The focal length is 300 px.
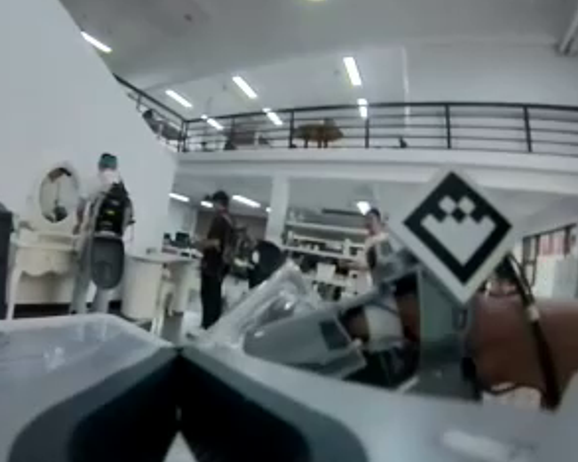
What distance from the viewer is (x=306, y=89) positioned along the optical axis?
27.056 ft

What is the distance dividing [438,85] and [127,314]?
8.58 metres

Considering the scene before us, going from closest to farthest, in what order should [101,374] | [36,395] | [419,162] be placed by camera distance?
1. [36,395]
2. [101,374]
3. [419,162]

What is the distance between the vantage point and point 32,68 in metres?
1.73

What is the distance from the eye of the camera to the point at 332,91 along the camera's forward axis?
8.27m

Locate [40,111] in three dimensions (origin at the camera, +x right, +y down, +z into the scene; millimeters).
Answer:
(-2170, -1098, 1903)

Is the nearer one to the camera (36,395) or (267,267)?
(36,395)

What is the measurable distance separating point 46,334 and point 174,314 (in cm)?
377.1

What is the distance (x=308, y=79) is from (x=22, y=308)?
26.721 feet

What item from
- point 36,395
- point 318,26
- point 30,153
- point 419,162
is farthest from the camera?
point 318,26

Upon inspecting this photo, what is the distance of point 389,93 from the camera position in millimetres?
8113

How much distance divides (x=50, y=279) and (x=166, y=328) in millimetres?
1515

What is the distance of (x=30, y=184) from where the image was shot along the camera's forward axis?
1.93 m

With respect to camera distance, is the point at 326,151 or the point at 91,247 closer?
the point at 91,247

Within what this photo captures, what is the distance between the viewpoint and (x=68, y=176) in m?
2.31

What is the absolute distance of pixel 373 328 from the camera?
0.20 m

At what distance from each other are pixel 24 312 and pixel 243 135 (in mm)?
5308

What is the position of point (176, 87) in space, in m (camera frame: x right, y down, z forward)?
(-3.131, -4.336, 7.852)

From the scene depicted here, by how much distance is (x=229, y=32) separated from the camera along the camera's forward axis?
19.325ft

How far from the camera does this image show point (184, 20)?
218.13 inches

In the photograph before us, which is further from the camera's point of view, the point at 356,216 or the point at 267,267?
the point at 356,216

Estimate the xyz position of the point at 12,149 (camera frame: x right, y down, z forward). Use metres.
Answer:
(-2.265, -0.684, 1.704)

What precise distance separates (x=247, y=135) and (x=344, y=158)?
2.29 metres
